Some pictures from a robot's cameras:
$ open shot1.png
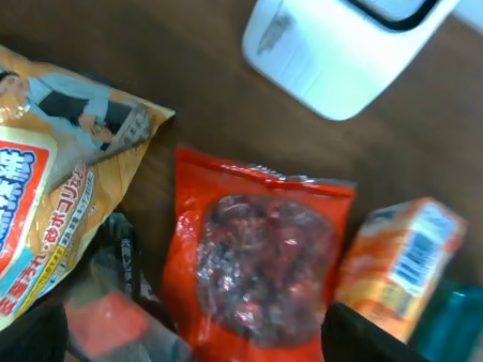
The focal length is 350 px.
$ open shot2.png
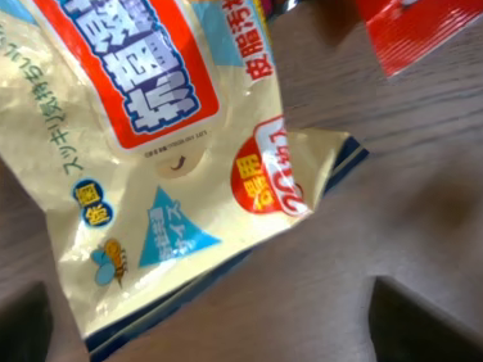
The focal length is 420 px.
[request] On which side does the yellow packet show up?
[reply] left
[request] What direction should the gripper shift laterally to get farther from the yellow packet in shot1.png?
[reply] left
